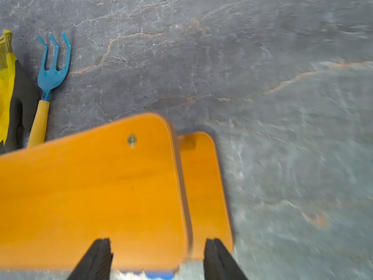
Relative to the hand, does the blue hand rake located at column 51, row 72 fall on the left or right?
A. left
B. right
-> A.
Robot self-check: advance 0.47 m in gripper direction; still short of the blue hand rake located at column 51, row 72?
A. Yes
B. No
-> B.
